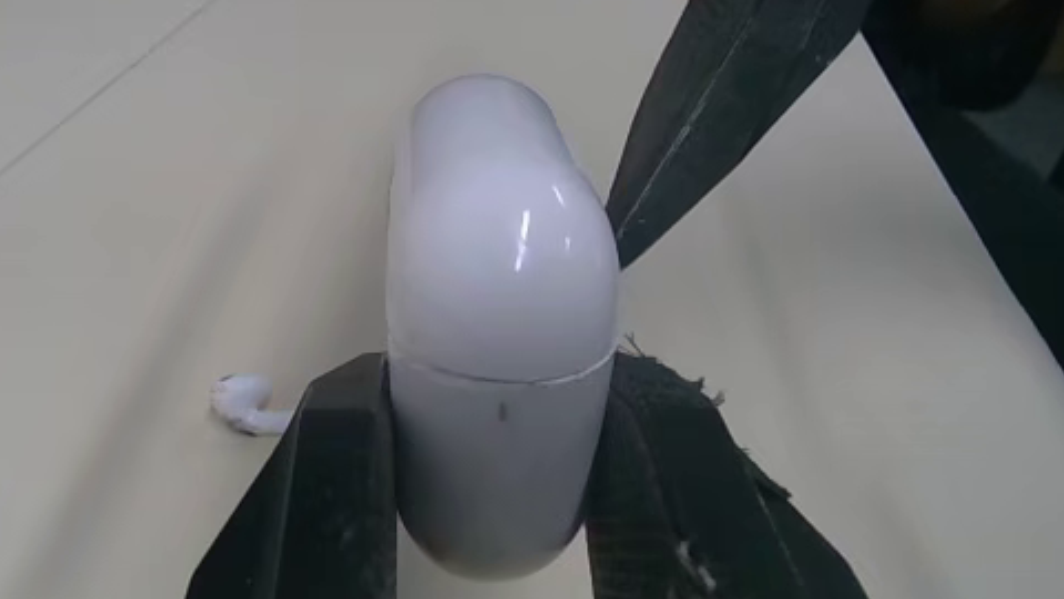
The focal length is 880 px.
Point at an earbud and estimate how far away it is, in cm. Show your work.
Position in the image: (240, 409)
Opposite edges: (251, 373), (251, 435)
Size in pixels = 435 - 373 = 62 px
Actual size ≈ 1.7 cm
Distance from the camera = focal length * actual size / size in pixels = 880 * 1.7 / 62 = 24.1 cm
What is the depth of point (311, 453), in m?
0.070
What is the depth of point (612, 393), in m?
0.080
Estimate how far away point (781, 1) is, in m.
0.096
